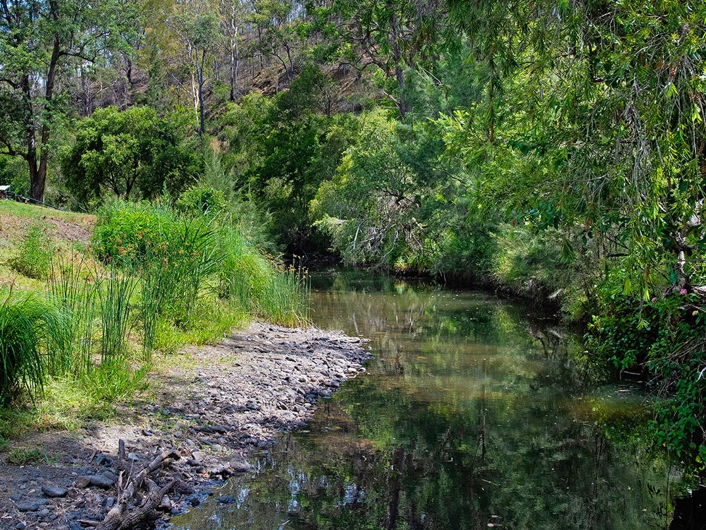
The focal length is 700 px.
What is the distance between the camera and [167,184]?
30.3 metres

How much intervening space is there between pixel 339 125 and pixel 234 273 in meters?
20.3

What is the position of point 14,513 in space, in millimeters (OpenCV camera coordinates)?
(-2127, 1564, 4206)

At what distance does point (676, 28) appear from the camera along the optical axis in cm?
408

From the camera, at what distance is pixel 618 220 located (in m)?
5.12

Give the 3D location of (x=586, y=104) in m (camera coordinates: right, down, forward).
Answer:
(1.50, -1.06, 4.84)

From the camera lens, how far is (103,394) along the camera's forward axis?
6.34 meters

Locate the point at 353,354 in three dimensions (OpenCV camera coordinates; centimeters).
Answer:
(-5, 142, 1146)

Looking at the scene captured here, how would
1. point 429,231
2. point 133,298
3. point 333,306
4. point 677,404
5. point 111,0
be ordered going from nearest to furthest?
point 677,404 < point 133,298 < point 333,306 < point 429,231 < point 111,0

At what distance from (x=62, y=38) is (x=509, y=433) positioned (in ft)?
87.0

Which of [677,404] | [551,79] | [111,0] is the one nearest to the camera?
[677,404]

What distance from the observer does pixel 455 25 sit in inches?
232

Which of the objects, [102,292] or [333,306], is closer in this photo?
[102,292]

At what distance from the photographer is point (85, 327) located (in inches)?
263

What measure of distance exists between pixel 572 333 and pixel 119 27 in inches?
953

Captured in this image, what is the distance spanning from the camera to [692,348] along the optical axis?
17.6 feet

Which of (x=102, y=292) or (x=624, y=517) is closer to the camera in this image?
(x=624, y=517)

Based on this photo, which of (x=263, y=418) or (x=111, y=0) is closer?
(x=263, y=418)

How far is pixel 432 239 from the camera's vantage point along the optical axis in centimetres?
2192

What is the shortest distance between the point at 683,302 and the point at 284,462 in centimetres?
342

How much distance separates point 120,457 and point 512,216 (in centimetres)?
381

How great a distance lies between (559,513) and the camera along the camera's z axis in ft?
18.6

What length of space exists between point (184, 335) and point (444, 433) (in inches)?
150
